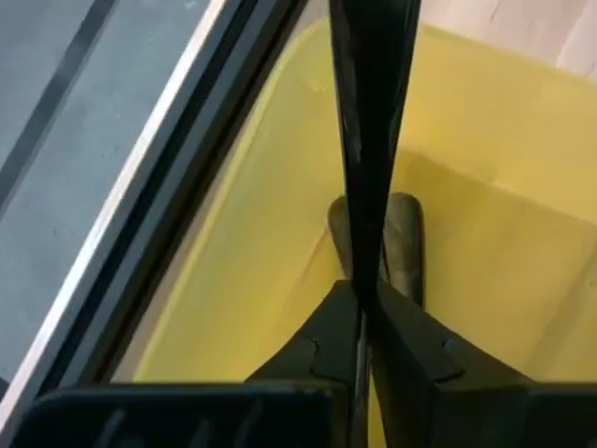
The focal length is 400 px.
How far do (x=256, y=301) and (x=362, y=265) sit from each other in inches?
2.96

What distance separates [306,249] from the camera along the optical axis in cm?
15.3

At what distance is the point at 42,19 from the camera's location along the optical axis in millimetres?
1339

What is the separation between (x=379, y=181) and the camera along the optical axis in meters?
0.075

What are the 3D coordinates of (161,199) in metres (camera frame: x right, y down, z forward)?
(-0.052, -0.009, 0.157)

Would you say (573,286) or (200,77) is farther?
(200,77)

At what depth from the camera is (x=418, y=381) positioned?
0.063 m

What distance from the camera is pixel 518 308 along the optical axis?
5.13 inches

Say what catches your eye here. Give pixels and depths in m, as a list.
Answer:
- dark spoon bowl (404, 243): 0.135 m
- dark utensil (370, 138): 0.071 m

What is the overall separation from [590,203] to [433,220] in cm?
5.2

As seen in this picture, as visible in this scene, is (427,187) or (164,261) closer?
(427,187)

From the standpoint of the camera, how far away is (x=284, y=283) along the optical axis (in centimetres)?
15.4

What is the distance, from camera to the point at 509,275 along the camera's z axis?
0.132m

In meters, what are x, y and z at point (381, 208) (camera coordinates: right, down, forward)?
(0.016, -0.003, 0.079)

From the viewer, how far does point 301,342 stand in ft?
0.231

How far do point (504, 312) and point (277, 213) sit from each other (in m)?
0.088

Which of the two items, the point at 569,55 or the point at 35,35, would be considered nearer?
the point at 569,55

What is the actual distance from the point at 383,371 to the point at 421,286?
57 millimetres
